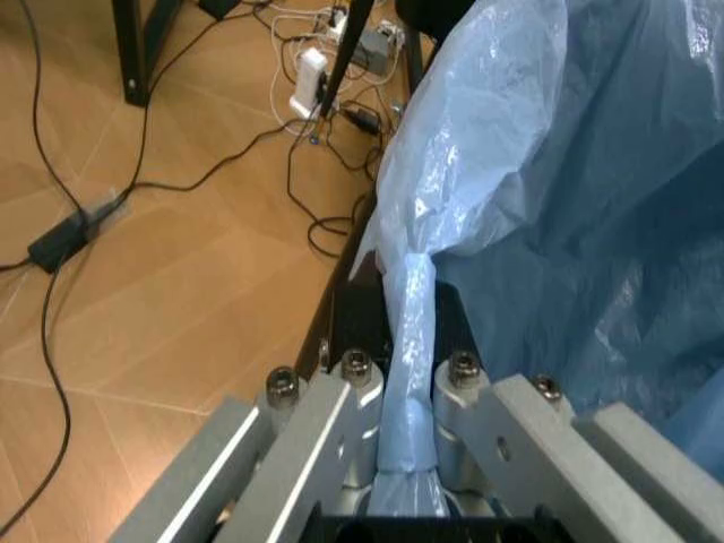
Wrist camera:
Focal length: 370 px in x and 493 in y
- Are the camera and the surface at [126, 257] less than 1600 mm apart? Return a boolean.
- True
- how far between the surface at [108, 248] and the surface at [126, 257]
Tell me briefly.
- Best guess: 43 mm.
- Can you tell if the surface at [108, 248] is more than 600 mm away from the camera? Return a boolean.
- True
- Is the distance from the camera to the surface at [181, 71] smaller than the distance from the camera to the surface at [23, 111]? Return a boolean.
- False
